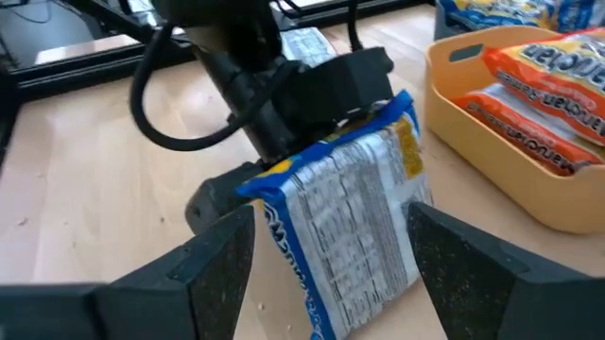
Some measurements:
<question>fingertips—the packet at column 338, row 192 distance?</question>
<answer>4.1cm from the fingertips.</answer>
